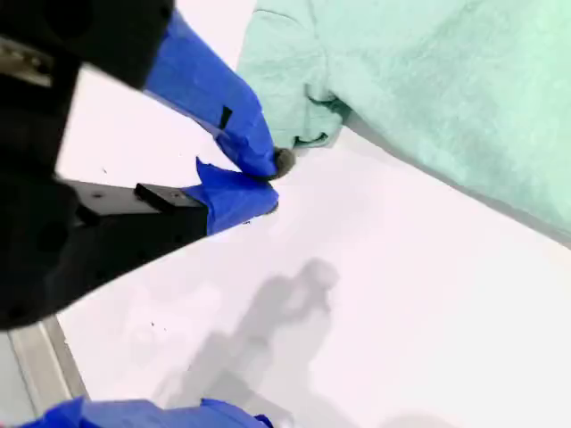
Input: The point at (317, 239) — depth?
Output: about 6.3 inches
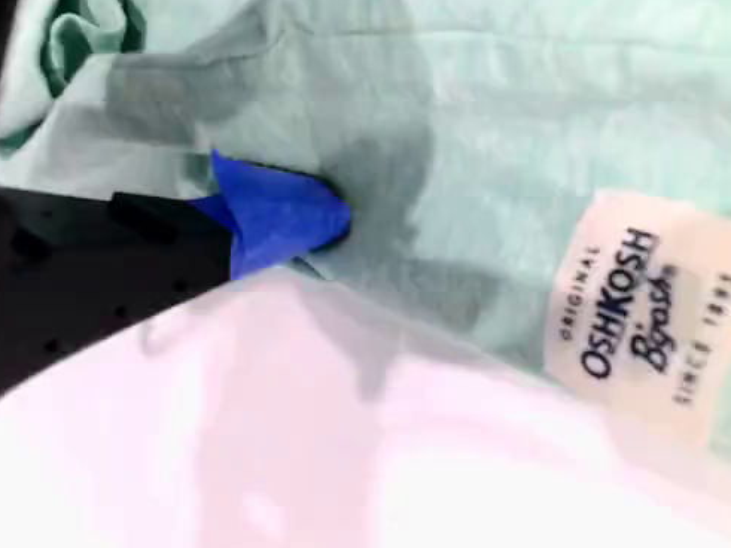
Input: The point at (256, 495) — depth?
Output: about 5.1 inches
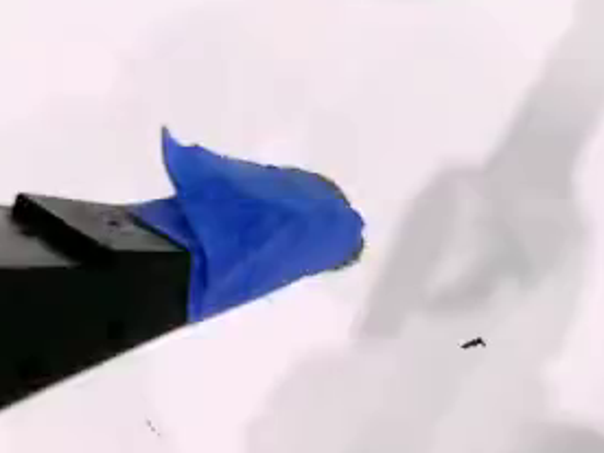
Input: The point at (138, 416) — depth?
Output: about 8.3 inches
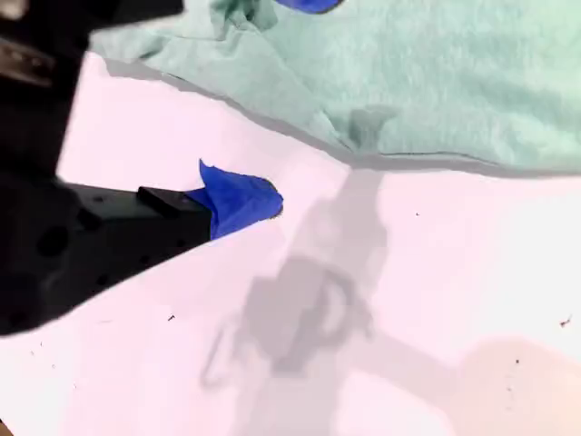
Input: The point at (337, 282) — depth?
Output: about 5.3 inches
